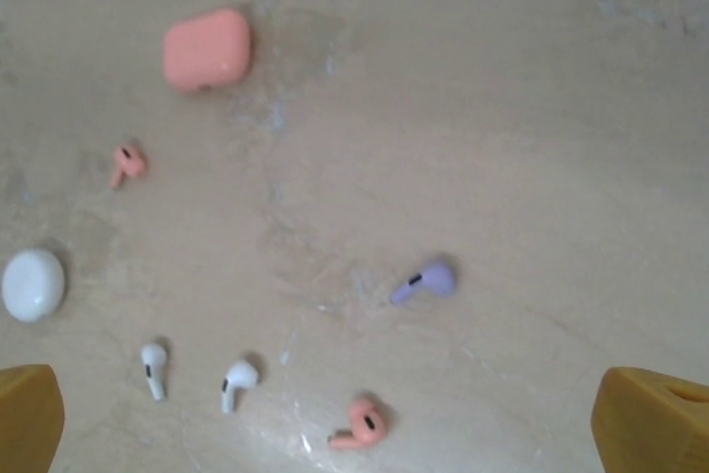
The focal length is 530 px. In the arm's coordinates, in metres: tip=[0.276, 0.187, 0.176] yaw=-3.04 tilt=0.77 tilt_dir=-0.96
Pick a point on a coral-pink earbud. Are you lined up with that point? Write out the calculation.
Coral-pink earbud: at (369, 428)
Where the gripper would land if it went straight down: (483, 334)
Gap right in the image ≈ -0.054 m
Gap up in the image ≈ -0.044 m
Image right, in the arm's axes = (cos(yaw), sin(yaw)) = (cos(-3.04), sin(-3.04)) = (-0.995, -0.101)
Image up, in the arm's axes = (-sin(yaw), cos(yaw)) = (0.101, -0.995)
Move = gap right * image right + gap up * image up = -0.054 * (-0.995, -0.101) + (-0.044) * (0.101, -0.995) = (0.049, 0.049) m
Goal = tip + move = (0.276, 0.187) + (0.049, 0.049) = (0.325, 0.236) m
Distance to move = sqrt(0.049^2 + 0.049^2) = 0.069 m
Lined up (within 0.02 m)? 0.069 >= 0.02, so no
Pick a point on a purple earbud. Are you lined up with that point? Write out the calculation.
Purple earbud: at (437, 278)
Where the gripper would land if it went straight down: (483, 334)
Gap right in the image ≈ -0.017 m
Gap up in the image ≈ 0.026 m
Image right, in the arm's axes = (cos(yaw), sin(yaw)) = (cos(-3.04), sin(-3.04)) = (-0.995, -0.101)
Image up, in the arm's axes = (-sin(yaw), cos(yaw)) = (0.101, -0.995)
Move = gap right * image right + gap up * image up = -0.017 * (-0.995, -0.101) + 0.026 * (0.101, -0.995) = (0.020, -0.024) m
Goal = tip + move = (0.276, 0.187) + (0.020, -0.024) = (0.296, 0.163) m
Distance to move = sqrt(0.020^2 + (-0.024)^2) = 0.031 m
Lined up (within 0.02 m)? 0.031 >= 0.02, so no
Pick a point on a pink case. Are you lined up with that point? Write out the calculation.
Pink case: at (208, 48)
Where the gripper would land if it went straight down: (483, 334)
Gap right in the image ≈ -0.144 m
Gap up in the image ≈ 0.159 m
Image right, in the arm's axes = (cos(yaw), sin(yaw)) = (cos(-3.04), sin(-3.04)) = (-0.995, -0.101)
Image up, in the arm's axes = (-sin(yaw), cos(yaw)) = (0.101, -0.995)
Move = gap right * image right + gap up * image up = -0.144 * (-0.995, -0.101) + 0.159 * (0.101, -0.995) = (0.159, -0.144) m
Goal = tip + move = (0.276, 0.187) + (0.159, -0.144) = (0.435, 0.043) m
Distance to move = sqrt(0.159^2 + (-0.144)^2) = 0.215 m
Lined up (within 0.02 m)? 0.215 >= 0.02, so no
